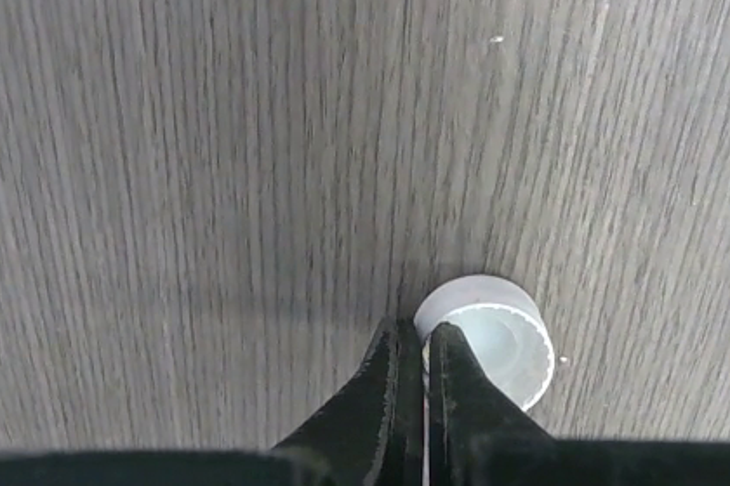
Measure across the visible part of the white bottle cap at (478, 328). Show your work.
Physical span ≈ 3.1 cm
Opposite edges: (422, 304), (555, 362)
Span in the image = sqrt((555 - 422)^2 + (362 - 304)^2) = 145 px
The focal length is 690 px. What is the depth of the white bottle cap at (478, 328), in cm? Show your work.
Depth = focal length * physical span / span in the image = 690 * 3.1 / 145 = 14.8 cm
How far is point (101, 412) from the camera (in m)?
0.163
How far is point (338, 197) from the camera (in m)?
0.139
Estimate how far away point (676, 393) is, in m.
0.167
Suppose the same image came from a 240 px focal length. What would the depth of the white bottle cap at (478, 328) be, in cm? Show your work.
Depth = focal length * physical span / span in the image = 240 * 3.1 / 145 = 5.1 cm
